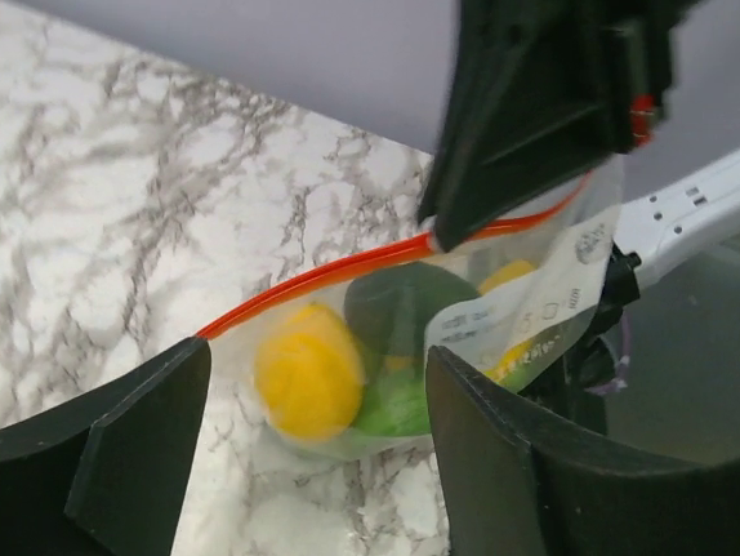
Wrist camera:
The width of the yellow ball at (x=310, y=378) is 6.1 centimetres.
The distance separating the yellow ball at (x=310, y=378) and the bag at (x=329, y=347) is roughly 2.0 centimetres.
